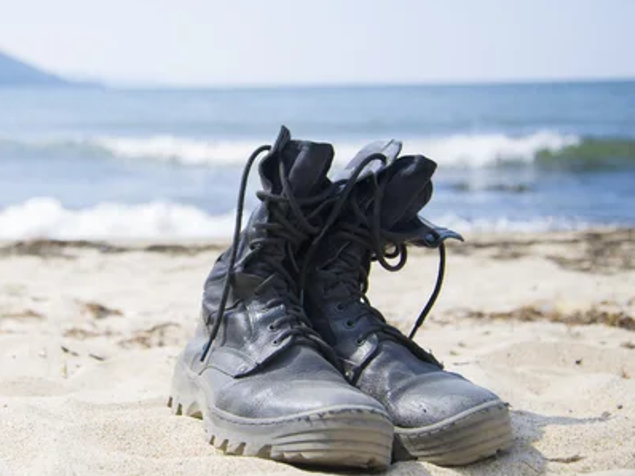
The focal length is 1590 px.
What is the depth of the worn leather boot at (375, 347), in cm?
132.2
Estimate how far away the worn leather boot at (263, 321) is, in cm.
131.2
